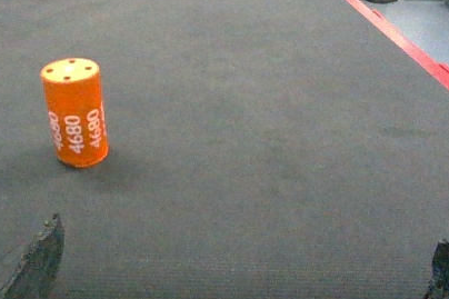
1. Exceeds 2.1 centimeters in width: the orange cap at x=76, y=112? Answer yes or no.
yes
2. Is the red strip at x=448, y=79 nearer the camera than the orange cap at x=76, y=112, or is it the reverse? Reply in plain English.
Going with the orange cap.
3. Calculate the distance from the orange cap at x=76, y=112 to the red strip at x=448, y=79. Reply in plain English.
It's about 47.4 centimeters.
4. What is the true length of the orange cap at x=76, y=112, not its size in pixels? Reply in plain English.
9.1 centimeters end to end.
